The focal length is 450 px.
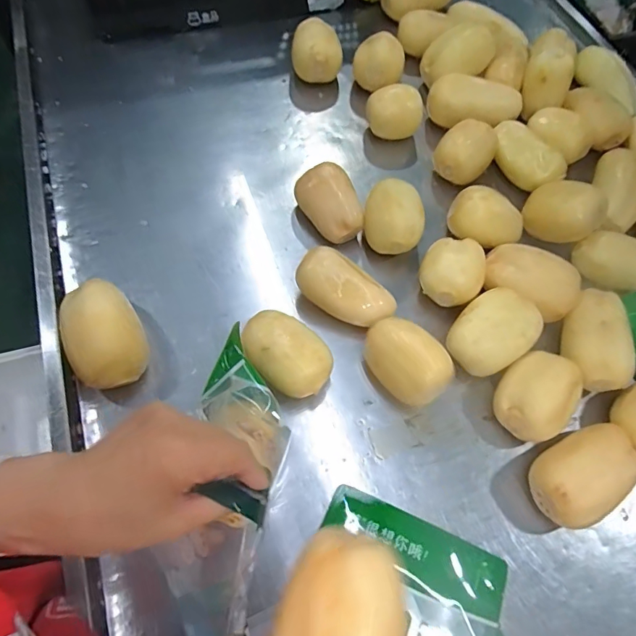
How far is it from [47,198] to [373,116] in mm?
524

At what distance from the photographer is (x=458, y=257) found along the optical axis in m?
0.592

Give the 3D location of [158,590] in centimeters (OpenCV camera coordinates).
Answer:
(-16.4, 28.1, 46.3)

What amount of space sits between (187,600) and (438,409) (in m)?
0.349

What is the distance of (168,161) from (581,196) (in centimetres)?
61.6

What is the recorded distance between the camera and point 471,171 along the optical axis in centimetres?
70.4

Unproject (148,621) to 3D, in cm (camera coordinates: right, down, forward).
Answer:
(-16.9, 30.3, 44.9)

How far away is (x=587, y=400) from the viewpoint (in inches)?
22.86

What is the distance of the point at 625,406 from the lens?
54.0 centimetres

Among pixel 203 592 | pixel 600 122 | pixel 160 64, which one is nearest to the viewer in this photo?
pixel 203 592

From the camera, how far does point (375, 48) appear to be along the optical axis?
2.530ft

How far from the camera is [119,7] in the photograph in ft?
2.623

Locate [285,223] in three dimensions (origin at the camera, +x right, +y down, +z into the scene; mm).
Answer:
(-50, -144, 688)

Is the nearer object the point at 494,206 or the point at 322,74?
the point at 494,206

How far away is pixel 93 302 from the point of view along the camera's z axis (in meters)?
0.535

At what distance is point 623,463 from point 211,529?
428 millimetres

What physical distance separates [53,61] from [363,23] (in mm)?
597

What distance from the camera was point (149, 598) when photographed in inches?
18.03

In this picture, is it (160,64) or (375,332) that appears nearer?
(375,332)

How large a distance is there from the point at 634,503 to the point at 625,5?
1.038 metres

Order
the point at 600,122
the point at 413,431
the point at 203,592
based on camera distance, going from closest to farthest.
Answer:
the point at 203,592 < the point at 413,431 < the point at 600,122

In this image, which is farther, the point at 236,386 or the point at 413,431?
the point at 413,431

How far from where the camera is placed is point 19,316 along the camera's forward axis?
1.472 meters
